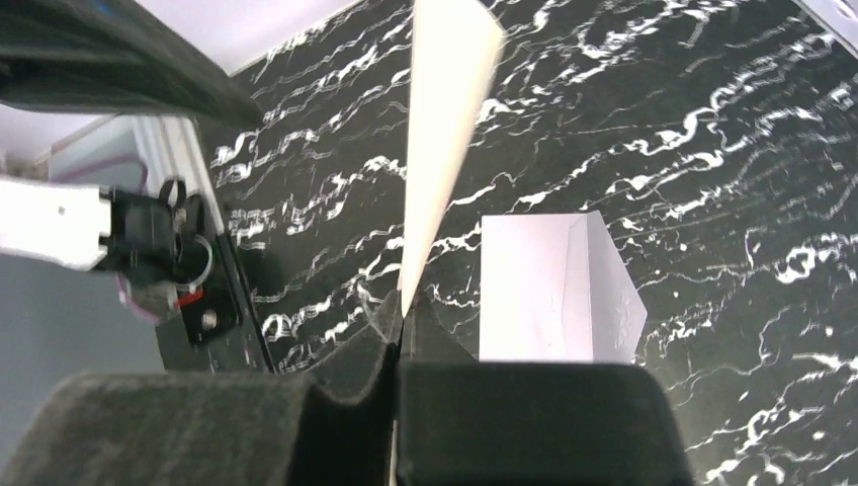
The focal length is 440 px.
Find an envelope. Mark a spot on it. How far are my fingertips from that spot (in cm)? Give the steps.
Where the fingertips would meet: pixel (406, 299), depth ≈ 14.9 cm
Envelope: pixel (562, 306), depth ≈ 44.3 cm
Forward = object depth - fingertip depth = 44.3 - 14.9 = 29.4 cm
Right of the fingertips ≈ 14.1 cm
Down from the fingertips ≈ 4.2 cm
Distance = √(forward² + right² + down²) = √(29.4² + 14.1² + 4.2²) = 32.9 cm
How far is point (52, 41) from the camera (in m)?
0.119
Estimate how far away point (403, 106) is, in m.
0.552
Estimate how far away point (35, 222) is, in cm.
36.1
